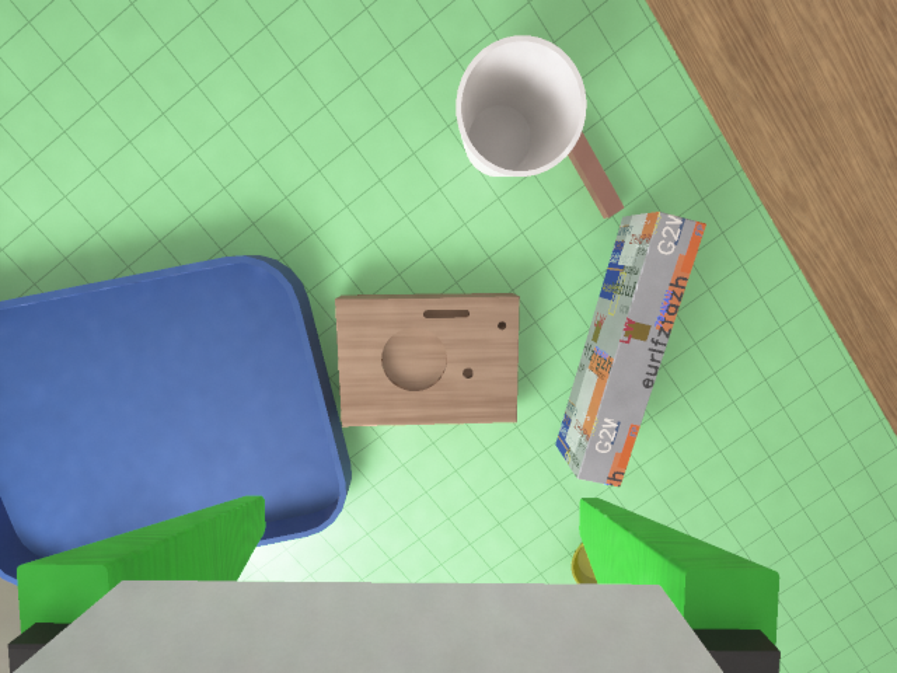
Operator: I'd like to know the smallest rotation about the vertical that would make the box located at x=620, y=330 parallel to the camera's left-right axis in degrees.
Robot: 77
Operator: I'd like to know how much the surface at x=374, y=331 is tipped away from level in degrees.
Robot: 0
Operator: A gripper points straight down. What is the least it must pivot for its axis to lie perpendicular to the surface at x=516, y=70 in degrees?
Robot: 82
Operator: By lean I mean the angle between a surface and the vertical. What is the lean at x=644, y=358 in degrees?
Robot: 90
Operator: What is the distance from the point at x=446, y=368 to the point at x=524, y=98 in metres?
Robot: 0.20
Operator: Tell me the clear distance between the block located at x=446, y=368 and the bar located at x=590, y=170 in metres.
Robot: 0.09
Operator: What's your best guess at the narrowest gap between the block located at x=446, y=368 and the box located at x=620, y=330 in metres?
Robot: 0.05
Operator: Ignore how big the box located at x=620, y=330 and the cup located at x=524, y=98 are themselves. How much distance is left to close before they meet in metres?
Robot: 0.08
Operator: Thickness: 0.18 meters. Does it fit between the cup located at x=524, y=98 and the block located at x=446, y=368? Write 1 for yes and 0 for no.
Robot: 0
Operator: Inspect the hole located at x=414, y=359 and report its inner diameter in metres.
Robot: 0.05
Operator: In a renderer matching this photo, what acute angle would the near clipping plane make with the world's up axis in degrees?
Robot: 79
